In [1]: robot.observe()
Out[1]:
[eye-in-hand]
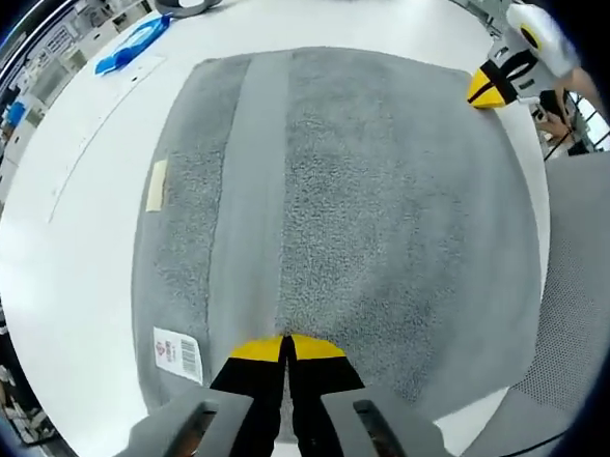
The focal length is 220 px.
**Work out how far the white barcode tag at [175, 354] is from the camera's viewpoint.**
The z-distance from the camera to the white barcode tag at [175, 354] is 11.1 cm.

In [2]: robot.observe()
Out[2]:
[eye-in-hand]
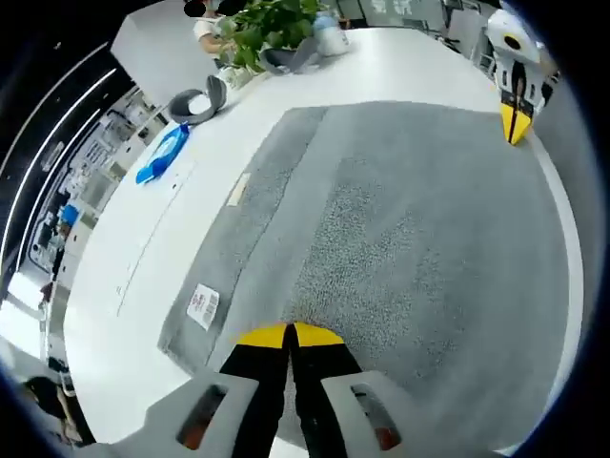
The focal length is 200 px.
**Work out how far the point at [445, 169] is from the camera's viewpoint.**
Seen from the camera, the point at [445, 169] lies at a depth of 13.9 cm.

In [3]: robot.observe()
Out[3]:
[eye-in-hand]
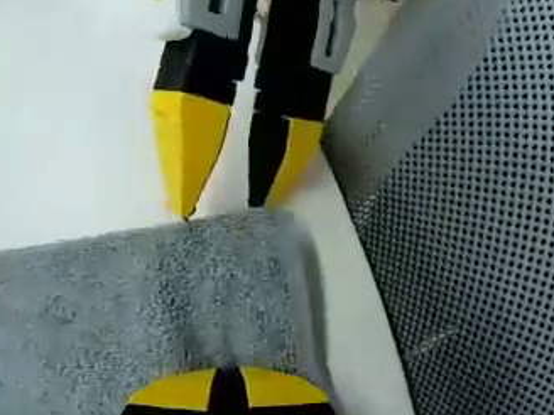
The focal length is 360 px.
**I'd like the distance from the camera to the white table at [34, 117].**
The camera sees the white table at [34, 117] at a depth of 19.5 cm.

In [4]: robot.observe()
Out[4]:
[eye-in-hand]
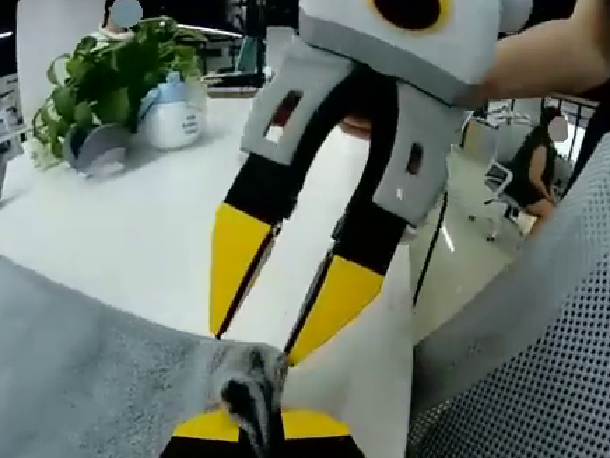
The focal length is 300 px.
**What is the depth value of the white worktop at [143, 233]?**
The white worktop at [143, 233] is at a depth of 26.4 cm.

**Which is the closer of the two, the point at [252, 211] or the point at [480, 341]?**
In the depth comparison of the point at [252, 211] and the point at [480, 341], the closer one is the point at [252, 211].

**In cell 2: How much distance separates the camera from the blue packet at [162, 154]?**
In camera coordinates, the blue packet at [162, 154] has a depth of 35.6 cm.

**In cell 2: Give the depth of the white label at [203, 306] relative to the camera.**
Seen from the camera, the white label at [203, 306] lies at a depth of 15.4 cm.

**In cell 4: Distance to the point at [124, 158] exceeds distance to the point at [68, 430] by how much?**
Depth-wise, the point at [124, 158] exceeds the point at [68, 430] by 36.1 cm.

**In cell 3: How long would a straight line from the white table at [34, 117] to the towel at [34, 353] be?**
The vector from the white table at [34, 117] to the towel at [34, 353] has a length of 16.1 cm.

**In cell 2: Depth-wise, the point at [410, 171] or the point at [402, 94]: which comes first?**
Comparing how far the point at [410, 171] and the point at [402, 94] are from the camera, the nearer is the point at [410, 171].

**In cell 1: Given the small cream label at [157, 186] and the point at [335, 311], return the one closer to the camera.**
For the small cream label at [157, 186] versus the point at [335, 311], closer to the camera is the point at [335, 311].

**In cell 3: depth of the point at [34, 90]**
The camera is separated from the point at [34, 90] by 21.1 cm.

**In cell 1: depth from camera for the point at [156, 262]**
The distance between the lens and the point at [156, 262] is 12.7 cm.

